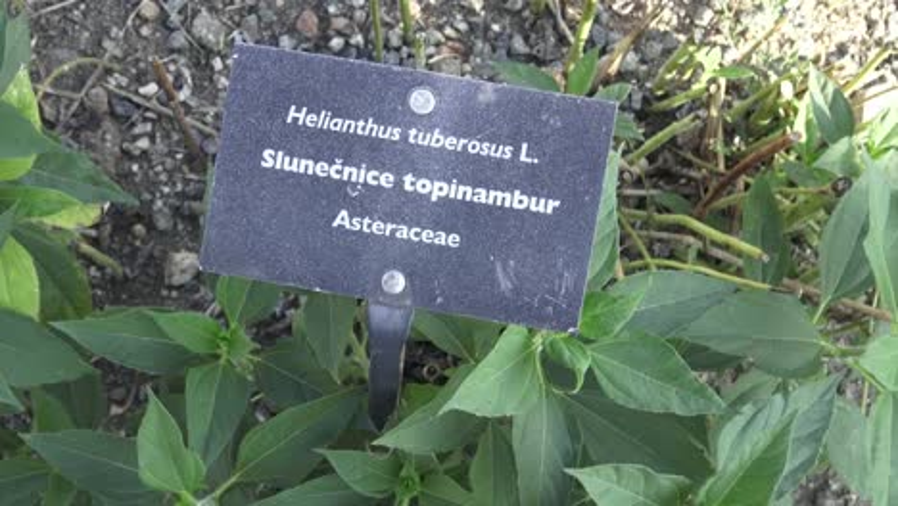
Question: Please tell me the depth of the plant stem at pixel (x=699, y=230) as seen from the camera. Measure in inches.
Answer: The distance between the camera and the plant stem at pixel (x=699, y=230) comes out to 27.2 inches.

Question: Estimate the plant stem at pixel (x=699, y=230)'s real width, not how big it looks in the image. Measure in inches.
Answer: The span of the plant stem at pixel (x=699, y=230) from edge to edge is 0.2 inches.

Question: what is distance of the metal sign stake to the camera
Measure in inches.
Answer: The metal sign stake appears at a camera distance of 20.8 inches.

